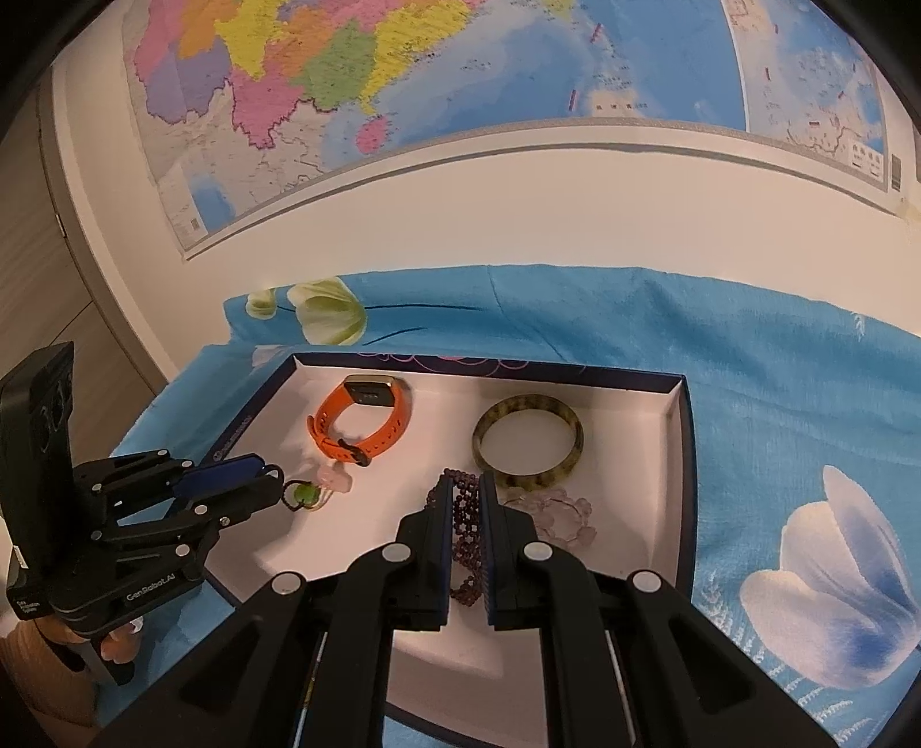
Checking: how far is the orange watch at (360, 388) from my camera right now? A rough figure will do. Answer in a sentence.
Relative to the camera, the orange watch at (360, 388) sits at a depth of 239 mm.
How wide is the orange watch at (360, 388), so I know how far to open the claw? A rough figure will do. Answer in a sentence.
The physical width of the orange watch at (360, 388) comes out to 68 mm.
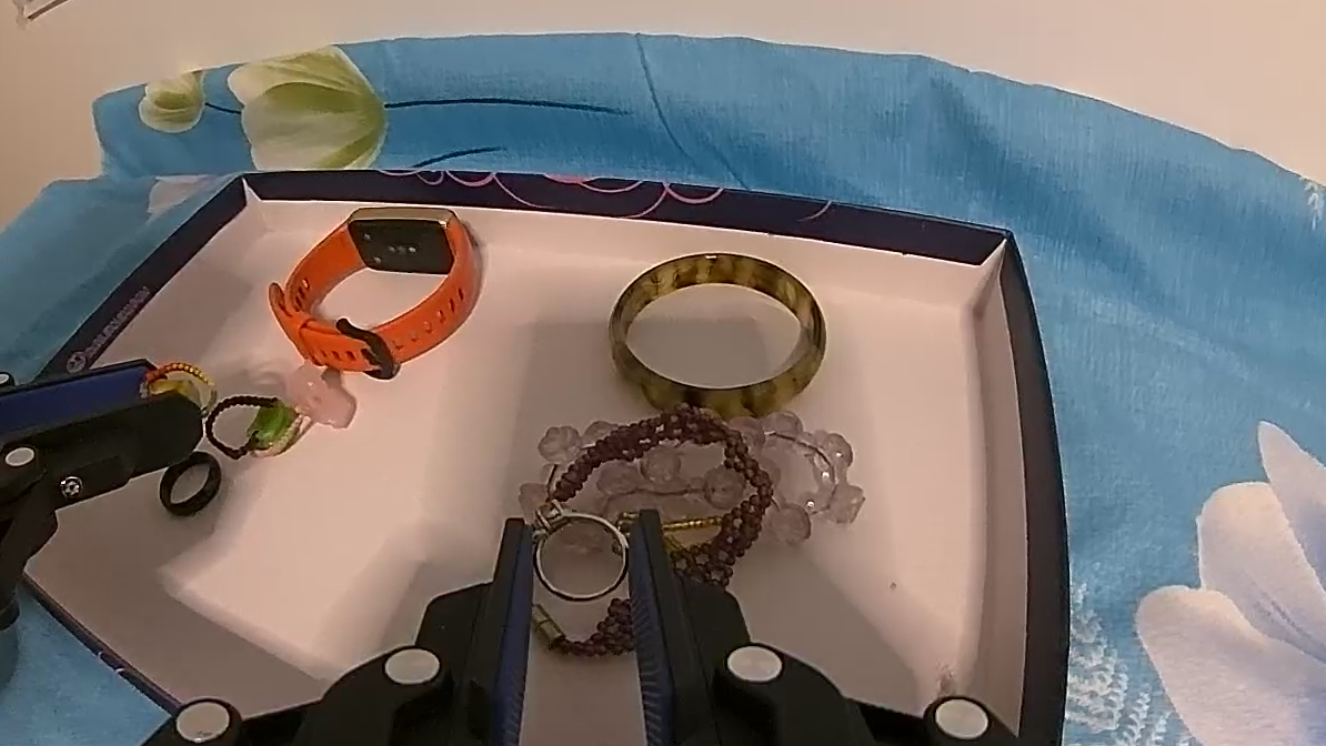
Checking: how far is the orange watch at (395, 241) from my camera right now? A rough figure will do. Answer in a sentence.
Relative to the camera, the orange watch at (395, 241) sits at a depth of 230 mm.
